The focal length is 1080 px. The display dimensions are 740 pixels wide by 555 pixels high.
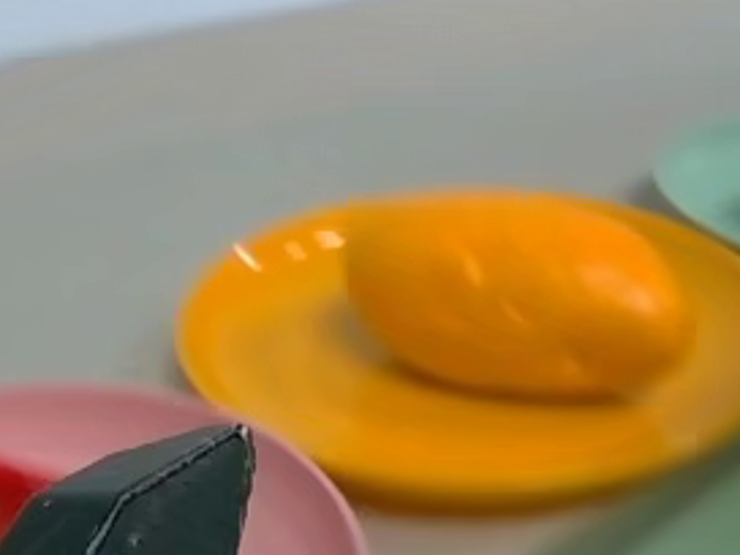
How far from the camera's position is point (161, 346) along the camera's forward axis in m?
0.376

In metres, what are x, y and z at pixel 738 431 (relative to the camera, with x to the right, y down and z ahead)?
(0.107, 0.045, 0.300)

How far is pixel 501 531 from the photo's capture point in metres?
0.266

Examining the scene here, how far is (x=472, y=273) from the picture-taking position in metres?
0.311

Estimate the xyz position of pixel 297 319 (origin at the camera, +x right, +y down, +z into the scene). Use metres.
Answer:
(-0.024, 0.015, 0.373)

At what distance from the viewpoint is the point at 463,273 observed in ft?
1.024

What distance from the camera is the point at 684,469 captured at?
28.6 cm

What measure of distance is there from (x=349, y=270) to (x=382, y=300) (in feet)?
0.058

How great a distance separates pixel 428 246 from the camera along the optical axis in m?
0.321

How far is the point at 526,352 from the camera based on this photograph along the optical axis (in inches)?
12.07

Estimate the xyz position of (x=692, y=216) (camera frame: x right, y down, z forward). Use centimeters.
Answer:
(12.7, -2.5, 41.4)

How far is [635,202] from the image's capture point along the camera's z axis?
0.476 meters

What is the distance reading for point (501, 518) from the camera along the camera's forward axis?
0.272 m
